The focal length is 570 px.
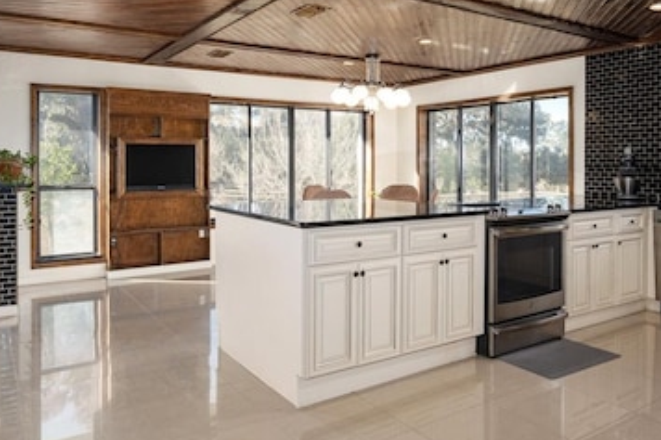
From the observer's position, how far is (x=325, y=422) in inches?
120

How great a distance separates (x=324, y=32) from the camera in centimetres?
523

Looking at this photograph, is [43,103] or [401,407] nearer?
[401,407]

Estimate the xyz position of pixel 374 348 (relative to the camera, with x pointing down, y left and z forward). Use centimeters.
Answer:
(73, -26, 343)

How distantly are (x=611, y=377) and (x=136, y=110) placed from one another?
548 centimetres

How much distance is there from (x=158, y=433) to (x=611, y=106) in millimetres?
5090

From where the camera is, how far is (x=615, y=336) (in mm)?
4367

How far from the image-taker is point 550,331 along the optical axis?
4250mm

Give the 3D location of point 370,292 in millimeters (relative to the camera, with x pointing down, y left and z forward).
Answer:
(410, -238, 3382)

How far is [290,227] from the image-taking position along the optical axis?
125 inches

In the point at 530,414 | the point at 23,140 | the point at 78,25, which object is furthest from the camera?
the point at 23,140

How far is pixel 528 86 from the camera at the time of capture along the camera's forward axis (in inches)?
261

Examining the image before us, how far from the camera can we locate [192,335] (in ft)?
14.9

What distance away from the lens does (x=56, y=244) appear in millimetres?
6557

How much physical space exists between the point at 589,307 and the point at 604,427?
73.6 inches

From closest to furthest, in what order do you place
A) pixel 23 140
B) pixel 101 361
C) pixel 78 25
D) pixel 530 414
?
pixel 530 414 → pixel 101 361 → pixel 78 25 → pixel 23 140

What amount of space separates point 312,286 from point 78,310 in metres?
3.06

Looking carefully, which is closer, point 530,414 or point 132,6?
point 530,414

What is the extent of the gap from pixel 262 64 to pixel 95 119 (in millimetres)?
2032

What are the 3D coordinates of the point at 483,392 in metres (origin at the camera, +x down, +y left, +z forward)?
(0.98, -0.89, 3.36)

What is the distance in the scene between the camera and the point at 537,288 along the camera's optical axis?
163 inches

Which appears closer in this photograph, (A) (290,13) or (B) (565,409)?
(B) (565,409)

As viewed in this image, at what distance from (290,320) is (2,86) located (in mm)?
4730
